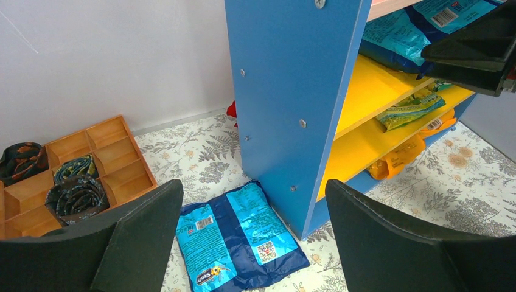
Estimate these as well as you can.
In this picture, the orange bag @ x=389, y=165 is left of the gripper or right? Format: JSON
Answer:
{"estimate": "right"}
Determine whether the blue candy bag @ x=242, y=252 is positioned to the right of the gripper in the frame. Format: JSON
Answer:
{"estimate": false}
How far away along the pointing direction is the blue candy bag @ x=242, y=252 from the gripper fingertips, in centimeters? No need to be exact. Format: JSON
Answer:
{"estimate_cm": 6}
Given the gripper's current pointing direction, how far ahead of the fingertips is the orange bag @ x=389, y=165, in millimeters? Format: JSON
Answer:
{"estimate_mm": 220}
